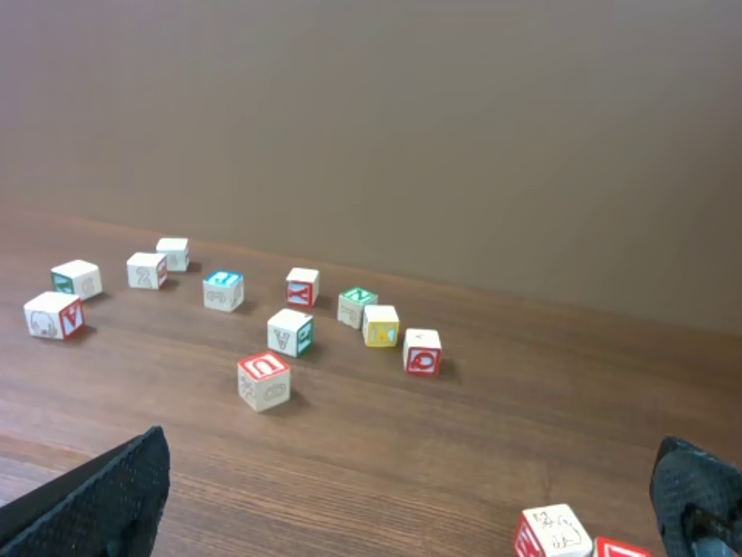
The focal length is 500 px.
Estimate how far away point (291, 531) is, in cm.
29.3
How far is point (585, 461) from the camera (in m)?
0.373
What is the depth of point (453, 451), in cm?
36.9
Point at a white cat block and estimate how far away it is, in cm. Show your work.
Position in the image: (53, 311)
Edge pixels: (54, 293), (54, 338)
Size in the image = 338 - 293 = 45 px
Real size ≈ 4.0 cm
Depth = focal length * real size / size in the image = 500 * 4.0 / 45 = 44.4 cm
